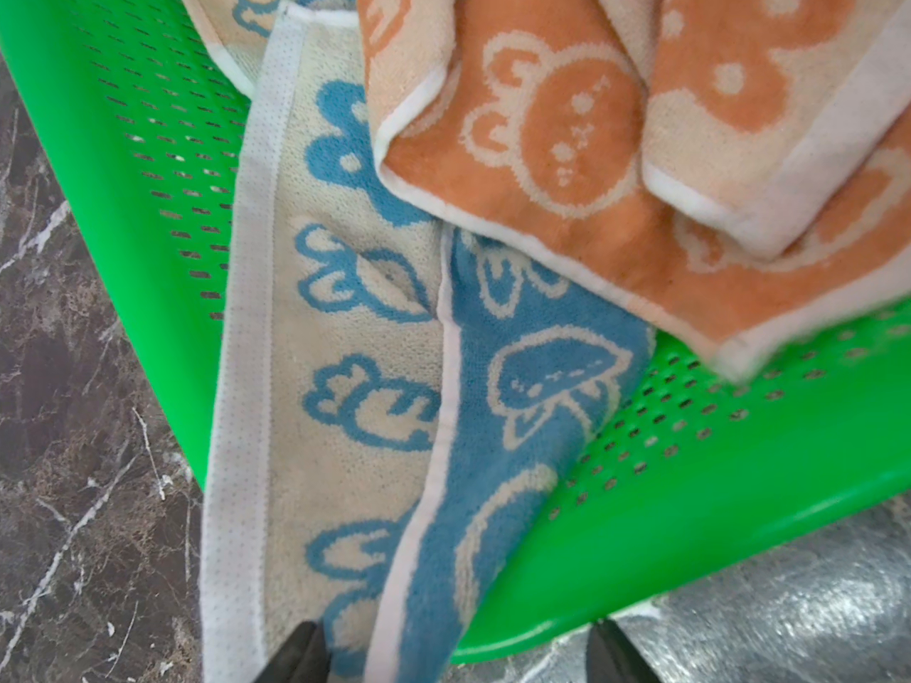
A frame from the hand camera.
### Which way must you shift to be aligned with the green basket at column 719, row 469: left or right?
right

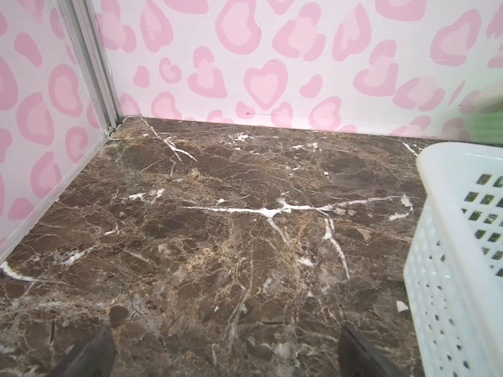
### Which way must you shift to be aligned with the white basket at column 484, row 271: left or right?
right

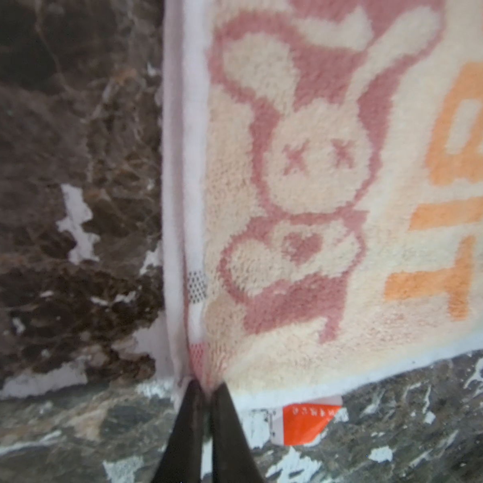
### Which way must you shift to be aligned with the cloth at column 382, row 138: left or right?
right

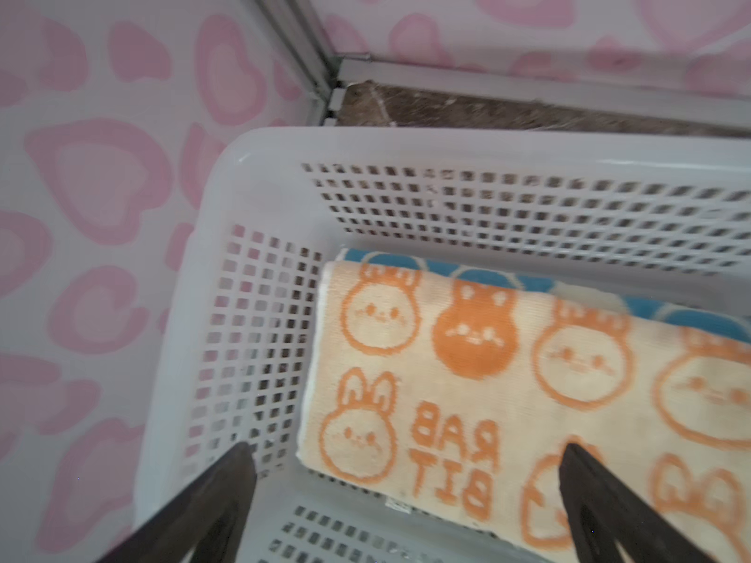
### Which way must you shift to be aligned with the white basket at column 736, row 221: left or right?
right

